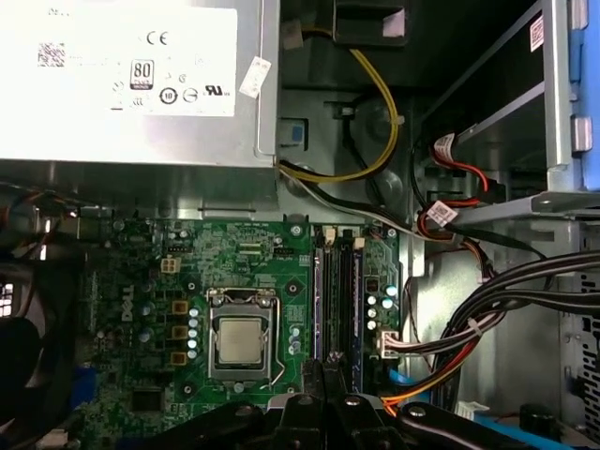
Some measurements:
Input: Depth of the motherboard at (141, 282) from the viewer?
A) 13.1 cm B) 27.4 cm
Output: B)
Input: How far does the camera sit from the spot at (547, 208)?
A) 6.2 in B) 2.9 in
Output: A)
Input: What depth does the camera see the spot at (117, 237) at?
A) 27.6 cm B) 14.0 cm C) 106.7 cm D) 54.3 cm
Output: A)
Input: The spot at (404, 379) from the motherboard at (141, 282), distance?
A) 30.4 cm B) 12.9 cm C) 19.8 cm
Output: C)
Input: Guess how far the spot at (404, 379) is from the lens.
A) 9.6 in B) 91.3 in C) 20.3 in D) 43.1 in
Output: A)
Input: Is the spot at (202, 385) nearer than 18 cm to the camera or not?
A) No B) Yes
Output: A)
